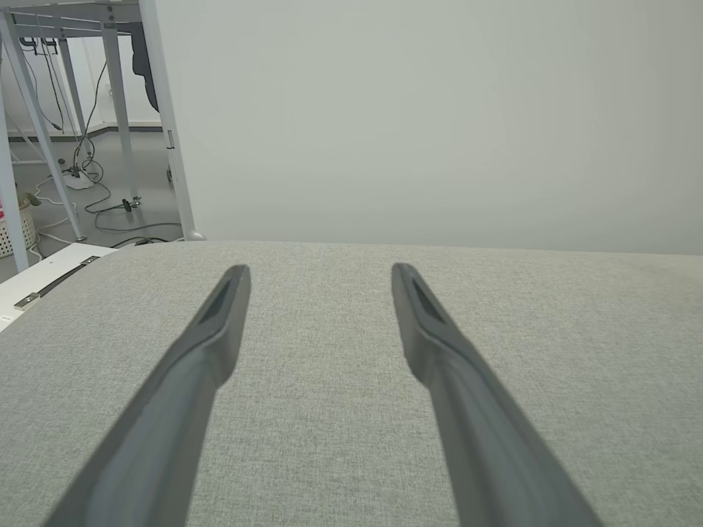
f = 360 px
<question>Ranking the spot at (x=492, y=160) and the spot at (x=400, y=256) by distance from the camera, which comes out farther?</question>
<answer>The spot at (x=492, y=160).</answer>
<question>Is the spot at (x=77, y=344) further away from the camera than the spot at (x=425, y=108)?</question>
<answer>No.</answer>
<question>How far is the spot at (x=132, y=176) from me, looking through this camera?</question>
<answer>Roughly 56.6 inches.</answer>
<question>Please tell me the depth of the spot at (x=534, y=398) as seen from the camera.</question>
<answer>Roughly 10.5 inches.</answer>
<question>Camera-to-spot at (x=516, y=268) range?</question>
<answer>Roughly 17.0 inches.</answer>
